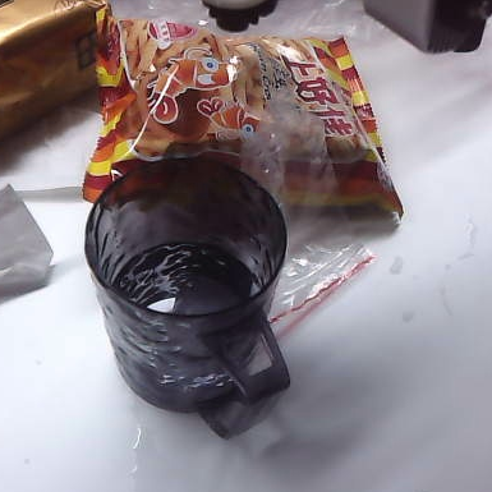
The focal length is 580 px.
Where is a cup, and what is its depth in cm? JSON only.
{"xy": [184, 247], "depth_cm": 27.7}
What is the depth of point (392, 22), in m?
0.15
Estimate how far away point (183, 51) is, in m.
0.30
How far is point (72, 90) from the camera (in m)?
0.37
